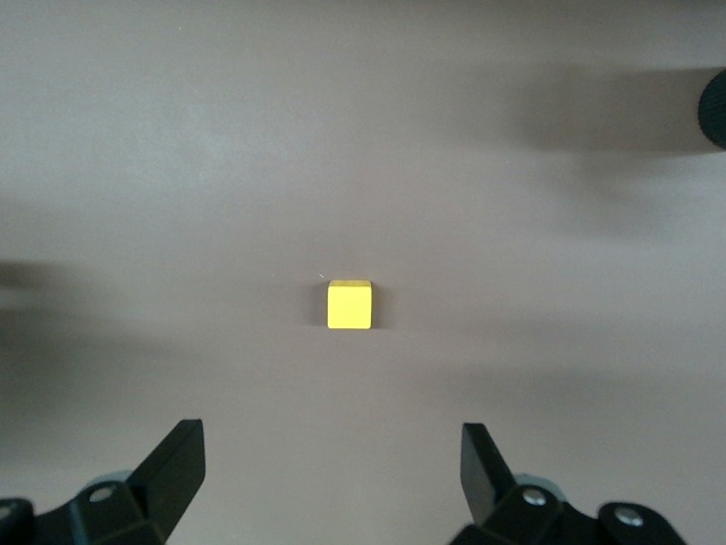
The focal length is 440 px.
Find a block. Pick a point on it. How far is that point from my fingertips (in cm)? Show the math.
Where the fingertips would meet: pixel (336, 434), depth ≈ 16.4 cm
Block: pixel (349, 304), depth ≈ 50.4 cm
Ahead = object depth - fingertip depth = 50.4 - 16.4 = 34.0 cm
Right of the fingertips ≈ -0.7 cm
Down from the fingertips ≈ -2.5 cm
Distance = √(ahead² + right² + down²) = √(34.0² + (-0.7)² + (-2.5)²) = 34.1 cm
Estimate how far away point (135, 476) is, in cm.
11.5
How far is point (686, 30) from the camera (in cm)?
49.9
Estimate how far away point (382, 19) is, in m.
0.505
